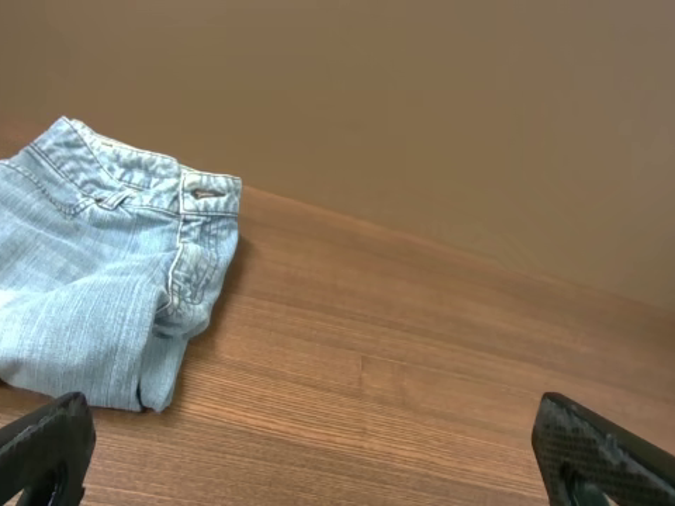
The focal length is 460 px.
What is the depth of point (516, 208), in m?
0.619
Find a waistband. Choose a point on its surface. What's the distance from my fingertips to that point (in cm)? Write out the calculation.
Where the fingertips would meet: at (312, 416), depth ~ 9.5 cm
Waistband: at (114, 170), depth ~ 43.4 cm
Ahead = object depth - fingertip depth = 43.4 - 9.5 = 33.9 cm
Right of the fingertips ~ -19.2 cm
Down from the fingertips ~ -11.4 cm
Straight-line distance = sqrt(ahead**2 + right**2 + down**2) = sqrt(33.9**2 + (-19.2)**2 + (-11.4)**2) = 40.6 cm
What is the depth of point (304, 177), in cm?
60.5
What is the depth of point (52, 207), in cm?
35.5
